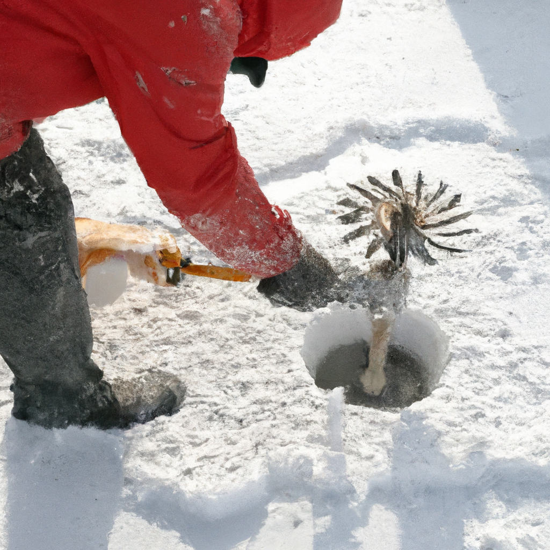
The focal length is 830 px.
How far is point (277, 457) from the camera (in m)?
1.33
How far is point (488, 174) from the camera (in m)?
1.76
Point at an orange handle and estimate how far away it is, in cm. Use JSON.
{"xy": [216, 273], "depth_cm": 147.3}
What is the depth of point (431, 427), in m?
1.35
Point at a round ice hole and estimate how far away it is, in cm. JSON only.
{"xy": [353, 347], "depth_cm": 161.9}
